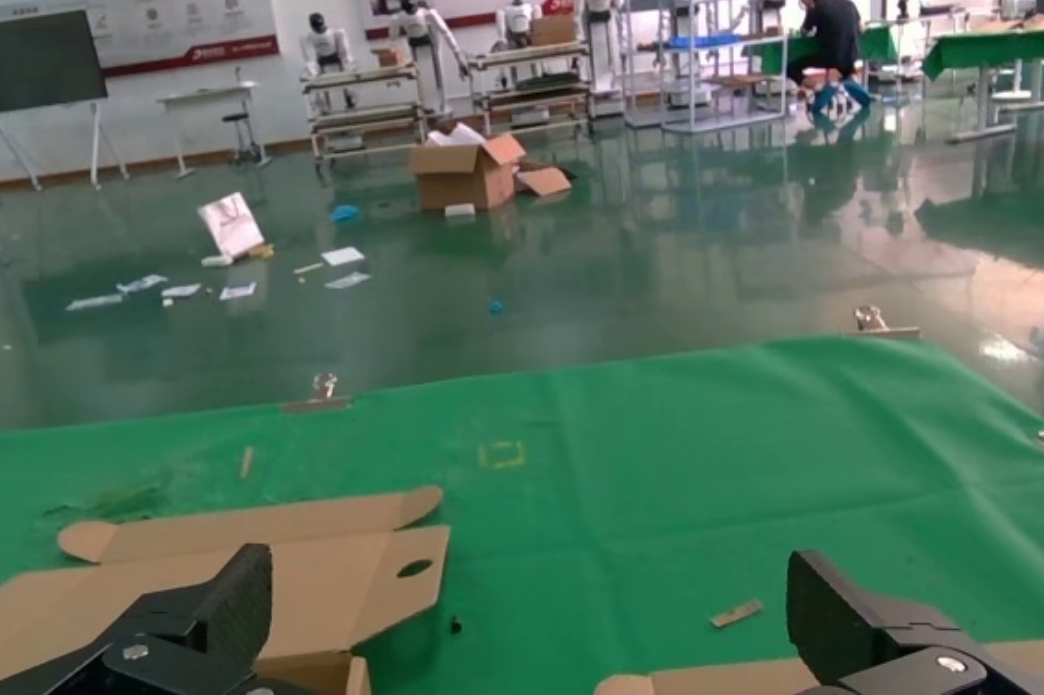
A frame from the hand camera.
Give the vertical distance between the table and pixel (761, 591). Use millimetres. ~0 mm.
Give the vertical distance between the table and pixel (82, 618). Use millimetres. ~23 mm.
